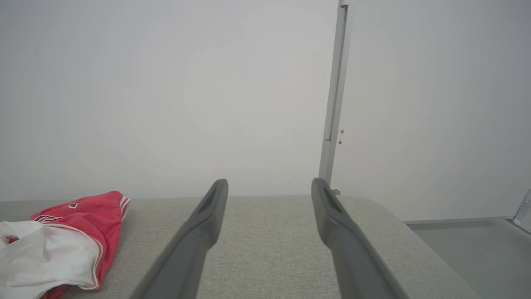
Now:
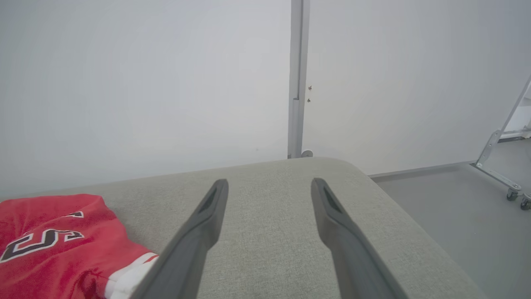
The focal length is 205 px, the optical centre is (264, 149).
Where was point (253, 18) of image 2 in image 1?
[297, 69]
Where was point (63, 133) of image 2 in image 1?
[121, 152]
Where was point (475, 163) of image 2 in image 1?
[512, 220]
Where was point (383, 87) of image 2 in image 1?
[412, 134]
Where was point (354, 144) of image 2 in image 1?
[383, 188]
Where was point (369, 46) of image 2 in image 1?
[399, 97]
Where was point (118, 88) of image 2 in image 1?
[176, 118]
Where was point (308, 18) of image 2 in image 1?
[343, 71]
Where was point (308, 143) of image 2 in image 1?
[337, 183]
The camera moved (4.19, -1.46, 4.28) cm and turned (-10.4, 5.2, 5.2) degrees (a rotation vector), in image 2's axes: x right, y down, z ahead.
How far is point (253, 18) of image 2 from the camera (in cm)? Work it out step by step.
Same point in image 1: (297, 69)
Lens distortion: small
With the camera's turn undone = (297, 69) rotated by (10.4, -5.2, -5.2) degrees = (271, 21)
Disparity in x = 271 − 253 = 18 px
Pixels from centre = 271 − 264 = 7 px
Depth = (focal length × move right − pixels from centre × move ahead) ÷ disparity = (205 × 4.19 − 7 × 4.28) ÷ 18 = (858.95 − 29.96) ÷ 18 = 828.99 ÷ 18 = 46.1 cm
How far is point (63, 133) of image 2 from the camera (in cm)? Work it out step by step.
Same point in image 1: (121, 152)
Lens distortion: too large to triangulate
Depth ≈ 50.6 cm
